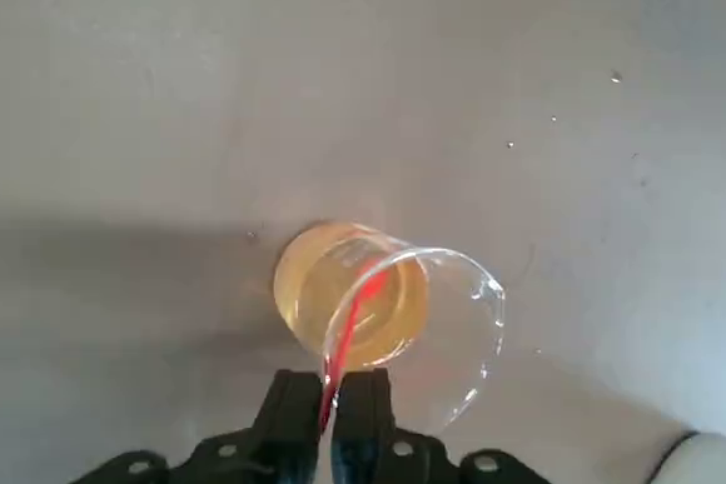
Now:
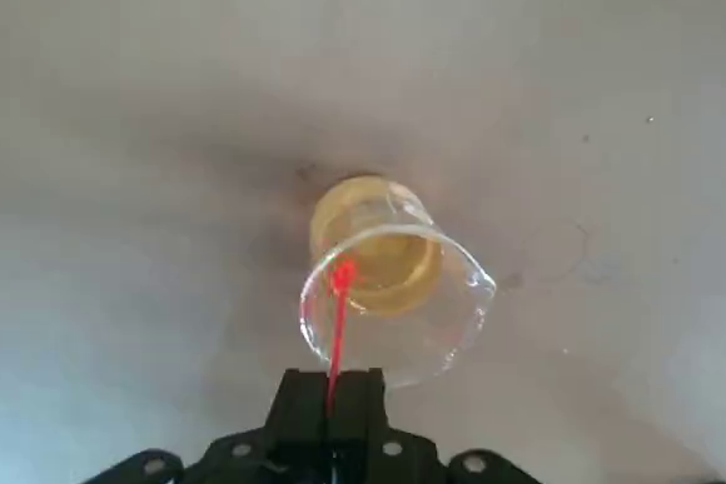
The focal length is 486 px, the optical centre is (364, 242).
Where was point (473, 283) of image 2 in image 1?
[479, 294]
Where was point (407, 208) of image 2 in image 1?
[389, 239]
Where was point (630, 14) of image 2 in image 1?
[516, 30]
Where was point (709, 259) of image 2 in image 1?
[627, 230]
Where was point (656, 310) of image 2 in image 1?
[600, 288]
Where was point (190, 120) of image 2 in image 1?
[116, 207]
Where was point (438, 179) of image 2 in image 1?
[390, 212]
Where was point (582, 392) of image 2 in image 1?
[562, 385]
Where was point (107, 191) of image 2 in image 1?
[21, 314]
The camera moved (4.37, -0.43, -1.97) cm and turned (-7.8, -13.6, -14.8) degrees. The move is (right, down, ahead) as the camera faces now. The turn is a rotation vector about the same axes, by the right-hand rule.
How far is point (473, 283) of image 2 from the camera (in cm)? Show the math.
Match in image 1: (479, 294)
Lens distortion: small
Without the rotation = (479, 294) rotated by (7.8, 13.6, 14.8) degrees = (597, 275)
Shift in x = 597 - 473 = 124 px
Pixels from centre = 597 - 364 = 233 px
Depth = (focal length * move right - pixels from centre * move ahead) / shift = (486 * 4.37 - 233 * (-1.97)) / 124 = (2123.82 - (-459.01)) / 124 = 2582.83 / 124 = 20.8 cm
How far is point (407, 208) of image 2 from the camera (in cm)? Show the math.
Match in image 1: (389, 239)
Lens distortion: small
Without the rotation = (389, 239) rotated by (7.8, 13.6, 14.8) degrees = (517, 194)
Shift in x = 517 - 407 = 110 px
Pixels from centre = 517 - 364 = 153 px
Depth = (focal length * move right - pixels from centre * move ahead) / shift = (486 * 4.37 - 153 * (-1.97)) / 110 = (2123.82 - (-301.41)) / 110 = 2425.23 / 110 = 22.0 cm
